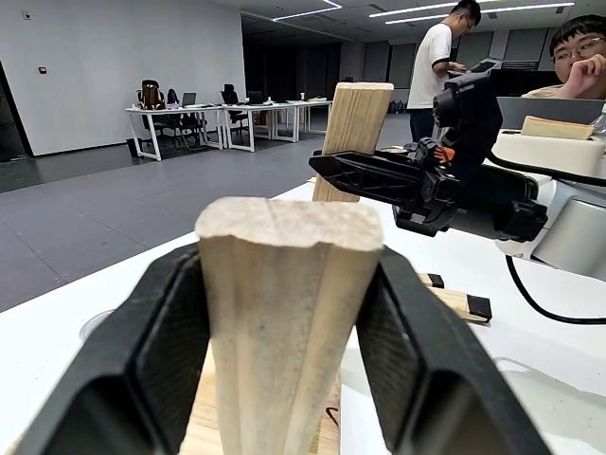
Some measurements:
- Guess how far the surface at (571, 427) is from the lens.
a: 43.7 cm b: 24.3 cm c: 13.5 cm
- b
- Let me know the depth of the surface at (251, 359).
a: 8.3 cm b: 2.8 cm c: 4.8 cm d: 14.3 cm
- a
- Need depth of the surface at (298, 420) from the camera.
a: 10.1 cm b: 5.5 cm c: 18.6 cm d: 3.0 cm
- a
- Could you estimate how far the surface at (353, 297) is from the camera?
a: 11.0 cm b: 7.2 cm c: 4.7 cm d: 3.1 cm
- b
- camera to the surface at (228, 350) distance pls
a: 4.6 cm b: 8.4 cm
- b
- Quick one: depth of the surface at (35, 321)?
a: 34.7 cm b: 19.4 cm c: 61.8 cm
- a
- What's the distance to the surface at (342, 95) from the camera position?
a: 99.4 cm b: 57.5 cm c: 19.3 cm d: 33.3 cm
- c
